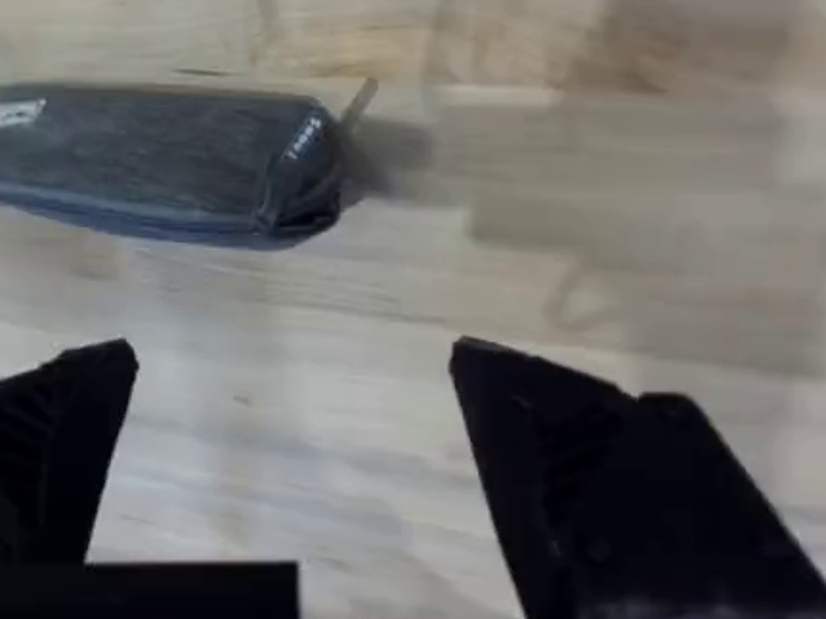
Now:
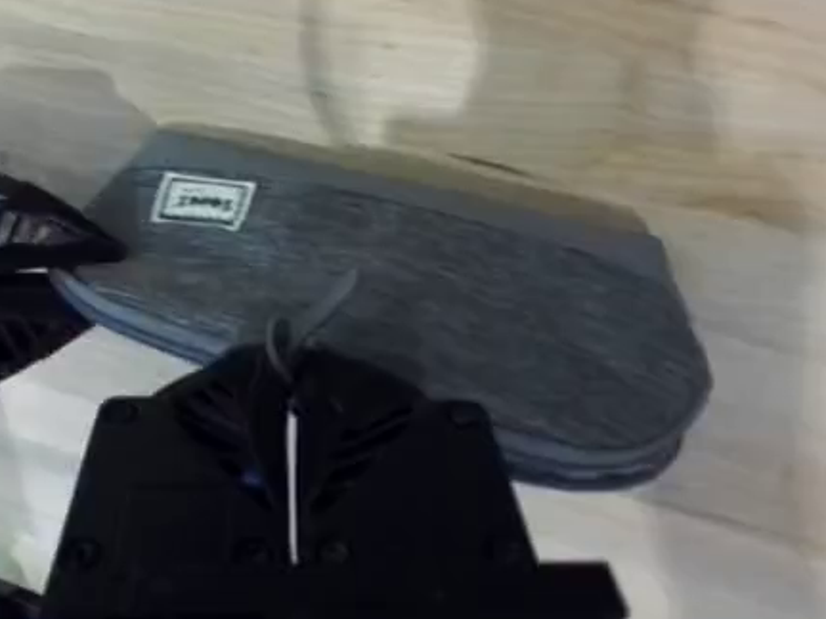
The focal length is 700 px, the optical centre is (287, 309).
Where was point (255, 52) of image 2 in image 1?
[49, 24]
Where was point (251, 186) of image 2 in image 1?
[42, 101]
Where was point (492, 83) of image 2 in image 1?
[186, 16]
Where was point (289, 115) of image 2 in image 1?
[78, 63]
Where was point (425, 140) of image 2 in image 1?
[159, 63]
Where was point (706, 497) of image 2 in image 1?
[412, 304]
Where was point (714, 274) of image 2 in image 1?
[353, 122]
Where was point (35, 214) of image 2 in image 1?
out of view
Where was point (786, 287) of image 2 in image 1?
[399, 122]
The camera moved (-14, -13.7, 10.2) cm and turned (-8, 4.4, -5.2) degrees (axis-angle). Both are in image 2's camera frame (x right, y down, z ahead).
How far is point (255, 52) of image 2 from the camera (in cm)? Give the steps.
Same point in image 1: (49, 24)
Lens distortion: small
Corrected for the turn = (49, 24) rotated by (8, -4.4, 5.2) degrees = (2, -134)
Shift in x = 2 − 255 = -253 px
Pixels from centre = 2 − 287 = -285 px
Depth = (focal length × move right − pixels from centre × move ahead) ÷ shift = (700 × (-14) − (-285) × 10.2) ÷ (-253) = (-9800 − (-2907)) ÷ (-253) = -6893 ÷ (-253) = 27.2 cm
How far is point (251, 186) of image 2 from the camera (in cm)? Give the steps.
Same point in image 1: (42, 101)
Lens distortion: small
Corrected for the turn = (42, 101) rotated by (8, -4.4, 5.2) degrees = (-10, -46)
Shift in x = -10 − 251 = -261 px
Pixels from centre = -10 − 287 = -297 px
Depth = (focal length × move right − pixels from centre × move ahead) ÷ shift = (700 × (-14) − (-297) × 10.2) ÷ (-261) = (-9800 − (-3029.4)) ÷ (-261) = -6770.6 ÷ (-261) = 25.9 cm
